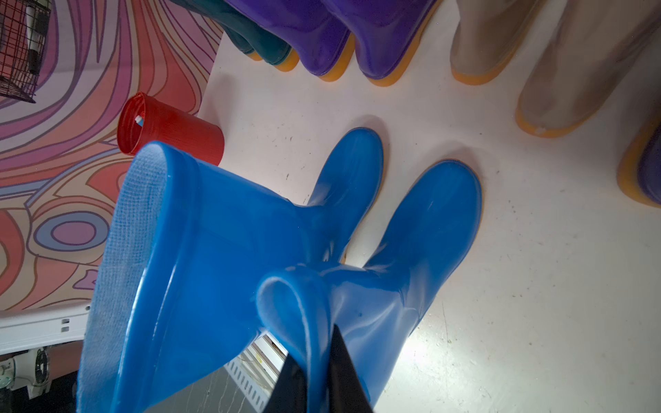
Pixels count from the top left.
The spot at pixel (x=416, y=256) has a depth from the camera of 0.24 m.
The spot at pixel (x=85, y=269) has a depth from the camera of 0.57 m.
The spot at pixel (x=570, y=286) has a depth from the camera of 0.23 m.
